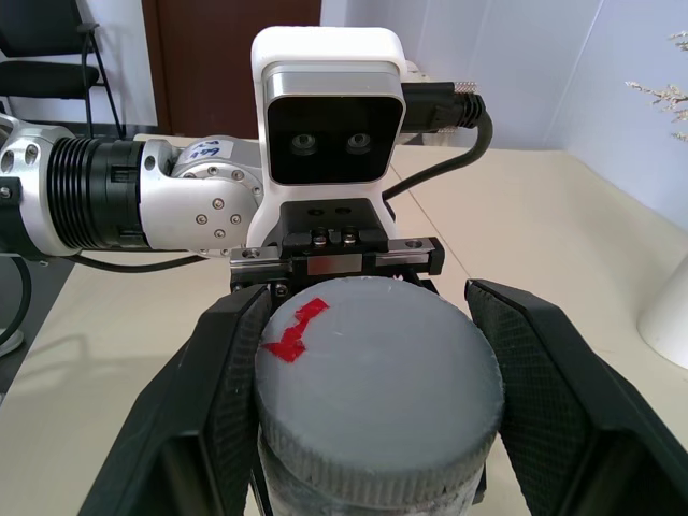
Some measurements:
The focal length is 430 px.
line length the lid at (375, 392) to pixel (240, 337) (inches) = 1.0
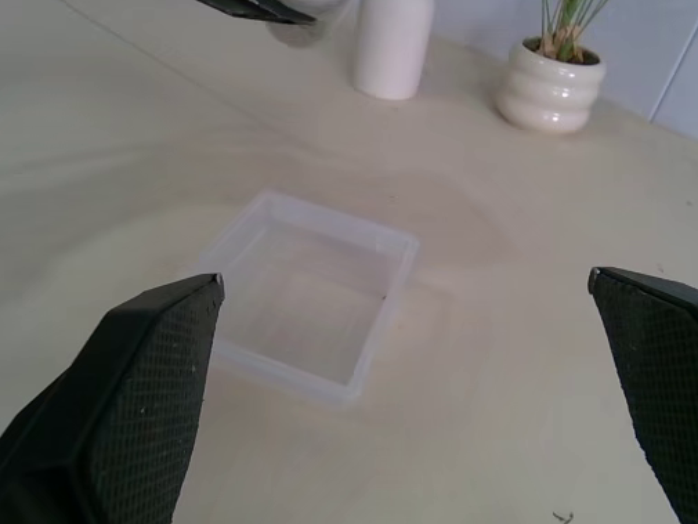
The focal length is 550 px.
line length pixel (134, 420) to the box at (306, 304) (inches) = 10.3
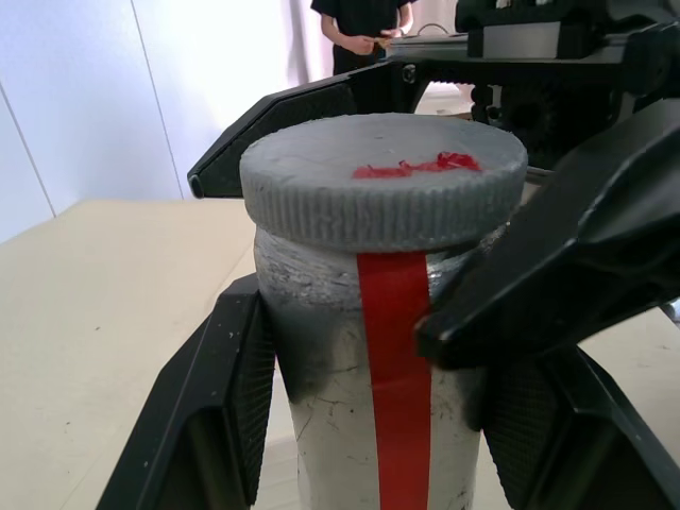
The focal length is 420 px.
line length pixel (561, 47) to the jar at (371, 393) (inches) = 3.5
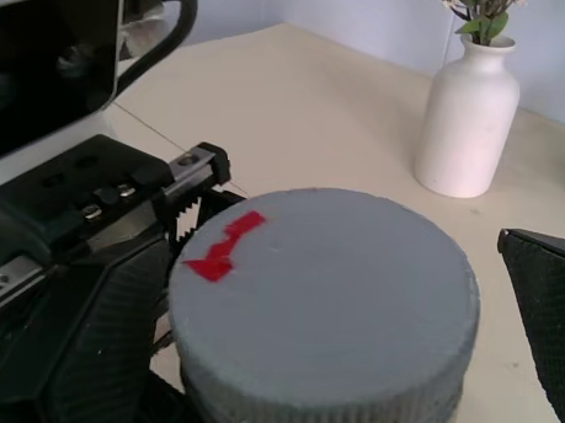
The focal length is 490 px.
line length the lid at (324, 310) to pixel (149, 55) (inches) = 5.5
